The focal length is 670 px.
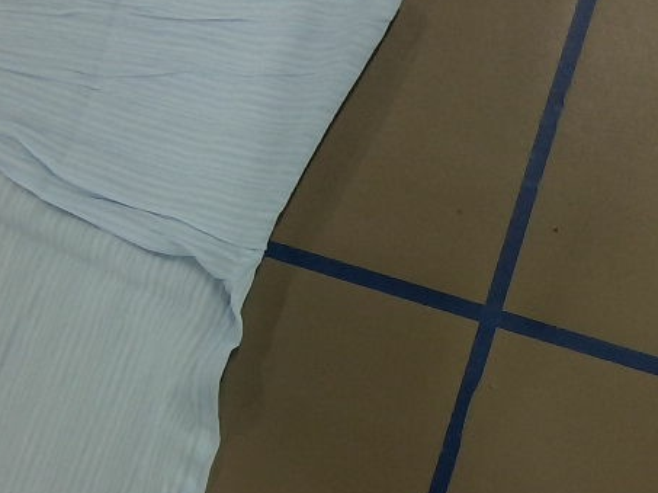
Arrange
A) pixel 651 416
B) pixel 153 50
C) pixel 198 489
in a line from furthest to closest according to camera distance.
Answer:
pixel 153 50 > pixel 198 489 > pixel 651 416

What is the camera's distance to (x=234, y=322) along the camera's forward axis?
386 millimetres

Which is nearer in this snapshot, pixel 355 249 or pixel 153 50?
pixel 355 249

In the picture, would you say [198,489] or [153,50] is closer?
[198,489]

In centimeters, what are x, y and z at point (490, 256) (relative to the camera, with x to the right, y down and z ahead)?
(9.1, 0.6, 37.2)

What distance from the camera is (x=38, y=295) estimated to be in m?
0.41

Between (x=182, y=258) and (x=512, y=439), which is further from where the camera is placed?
(x=182, y=258)

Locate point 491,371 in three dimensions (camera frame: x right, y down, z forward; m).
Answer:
(0.090, 0.069, 0.366)

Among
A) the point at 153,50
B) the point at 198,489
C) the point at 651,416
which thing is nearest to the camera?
the point at 651,416

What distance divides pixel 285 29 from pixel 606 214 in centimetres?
21.4

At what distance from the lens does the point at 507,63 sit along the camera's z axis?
1.251ft

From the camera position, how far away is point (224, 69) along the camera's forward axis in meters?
0.41

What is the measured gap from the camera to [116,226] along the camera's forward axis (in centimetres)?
40.4

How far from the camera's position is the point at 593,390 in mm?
356

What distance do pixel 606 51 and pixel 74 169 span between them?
12.50 inches

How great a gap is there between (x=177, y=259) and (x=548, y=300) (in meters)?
0.21

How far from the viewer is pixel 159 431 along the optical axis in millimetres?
391

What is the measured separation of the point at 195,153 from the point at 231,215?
0.151 ft

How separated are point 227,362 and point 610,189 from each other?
238mm

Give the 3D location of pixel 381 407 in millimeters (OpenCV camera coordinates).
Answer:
(29, 90, 374)

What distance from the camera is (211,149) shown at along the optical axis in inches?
15.76

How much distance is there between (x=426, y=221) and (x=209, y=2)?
0.19 metres

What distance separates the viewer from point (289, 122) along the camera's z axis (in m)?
0.39
